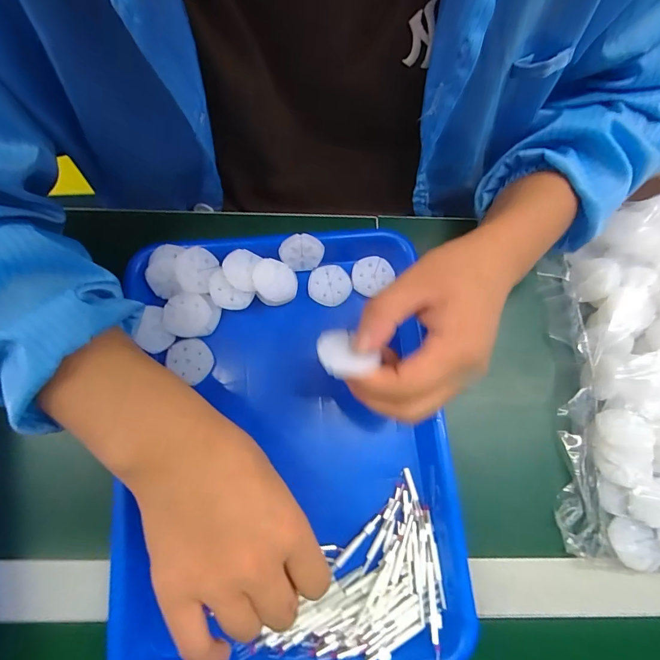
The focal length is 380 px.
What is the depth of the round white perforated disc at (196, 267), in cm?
32.0
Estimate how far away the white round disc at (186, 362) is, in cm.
32.1
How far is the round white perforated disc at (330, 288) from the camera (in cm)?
33.8
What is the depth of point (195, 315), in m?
0.31
